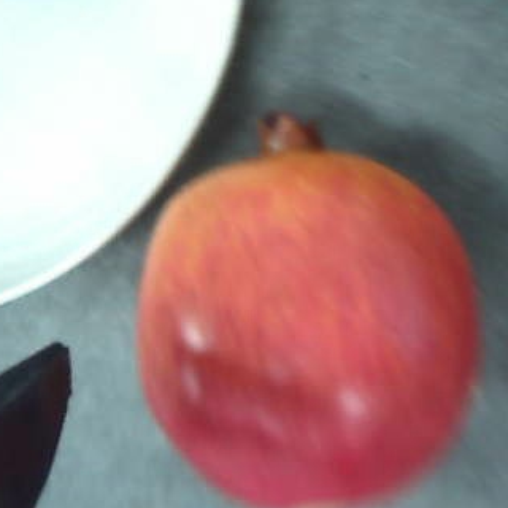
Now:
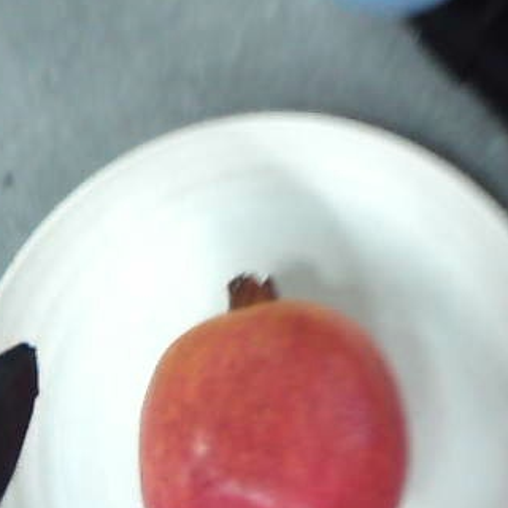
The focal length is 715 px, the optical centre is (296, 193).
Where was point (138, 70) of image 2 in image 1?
out of view
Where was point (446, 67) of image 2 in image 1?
out of view
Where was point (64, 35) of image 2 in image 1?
out of view
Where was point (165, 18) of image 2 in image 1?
out of view
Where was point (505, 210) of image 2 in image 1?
out of view
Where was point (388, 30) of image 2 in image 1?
out of view
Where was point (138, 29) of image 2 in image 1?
out of view
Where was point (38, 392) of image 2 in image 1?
on the gripper
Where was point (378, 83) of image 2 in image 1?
out of view
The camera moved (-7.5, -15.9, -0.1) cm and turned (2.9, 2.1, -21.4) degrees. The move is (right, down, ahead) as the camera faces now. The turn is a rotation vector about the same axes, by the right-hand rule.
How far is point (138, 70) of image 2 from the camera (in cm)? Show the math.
Match in image 1: out of view, so can't triangulate
Depth: about 28.2 cm
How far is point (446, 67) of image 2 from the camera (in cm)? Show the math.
Match in image 1: out of view, so can't triangulate
Depth: about 26.1 cm
